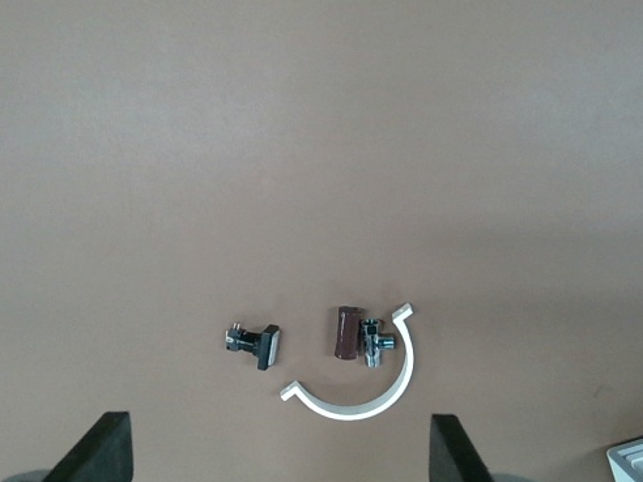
Determine whether the surface at x=399, y=409 is positioned at a distance of less than 42 inches from the camera.
Yes
how far away is the white curved clip at x=382, y=404 from the surface at x=154, y=69
No need to be exact.
Close to 19 inches.
How far away from the viewer does the surface at x=502, y=460 sit? No need to be exact.
Roughly 26 inches.
How far from the surface at x=437, y=67 is the surface at x=273, y=303? No need to be exact.
Close to 14 inches.
what depth is the white curved clip at x=382, y=404 at
No need to be exact.
Depth: 25 inches.
